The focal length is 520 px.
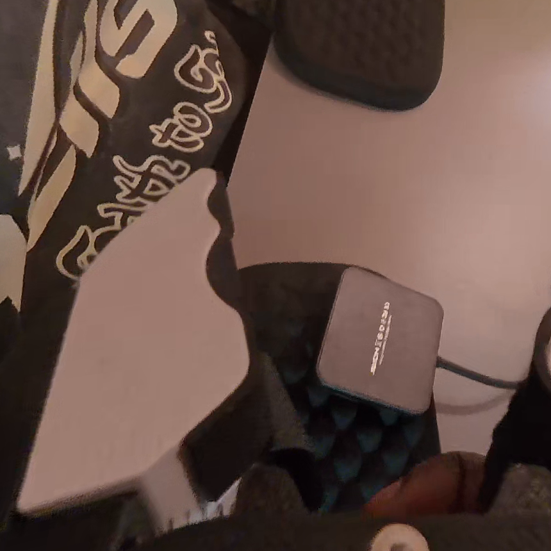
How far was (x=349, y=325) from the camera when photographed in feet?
0.837

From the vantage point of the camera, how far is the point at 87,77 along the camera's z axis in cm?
29.8

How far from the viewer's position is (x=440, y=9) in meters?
0.370

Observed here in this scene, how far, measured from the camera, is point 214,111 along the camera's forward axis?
31.3cm

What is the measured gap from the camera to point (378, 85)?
1.091 feet

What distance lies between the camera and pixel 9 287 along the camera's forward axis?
11.02 inches

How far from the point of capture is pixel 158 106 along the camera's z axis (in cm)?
30.5

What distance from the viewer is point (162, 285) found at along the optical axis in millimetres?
96
